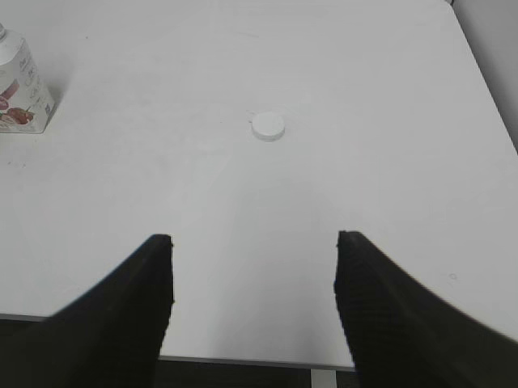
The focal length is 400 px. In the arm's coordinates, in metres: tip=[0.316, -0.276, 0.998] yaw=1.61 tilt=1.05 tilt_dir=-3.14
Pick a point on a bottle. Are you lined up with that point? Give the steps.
Bottle: pixel (26, 100)
Spot straight below the gripper: (234, 387)
Offset right in the image ≈ -0.220 m
Offset up in the image ≈ 0.261 m
Image right, in the arm's axes = (cos(yaw), sin(yaw)) = (cos(1.61), sin(1.61)) = (-0.039, 0.999)
Image up, in the arm's axes = (-sin(yaw), cos(yaw)) = (-0.999, -0.039)
Move = offset right * image right + offset up * image up = -0.220 * (-0.039, 0.999) + 0.261 * (-0.999, -0.039) = (-0.252, -0.230) m
Goal = tip + move = (0.316, -0.276) + (-0.252, -0.230) = (0.064, -0.506) m
Distance to move = sqrt((-0.252)^2 + (-0.230)^2) = 0.341 m
Lined up (within 0.02 m)? 0.341 >= 0.02, so no
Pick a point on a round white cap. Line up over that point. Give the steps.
Round white cap: pixel (269, 123)
Spot straight below the gripper: (234, 387)
Offset right in the image ≈ 0.035 m
Offset up in the image ≈ 0.279 m
Image right, in the arm's axes = (cos(yaw), sin(yaw)) = (cos(1.61), sin(1.61)) = (-0.039, 0.999)
Image up, in the arm's axes = (-sin(yaw), cos(yaw)) = (-0.999, -0.039)
Move = offset right * image right + offset up * image up = 0.035 * (-0.039, 0.999) + 0.279 * (-0.999, -0.039) = (-0.280, 0.024) m
Goal = tip + move = (0.316, -0.276) + (-0.280, 0.024) = (0.036, -0.252) m
Distance to move = sqrt((-0.280)^2 + 0.024^2) = 0.281 m
Lined up before moving (within 0.02 m)? 0.281 >= 0.02, so no
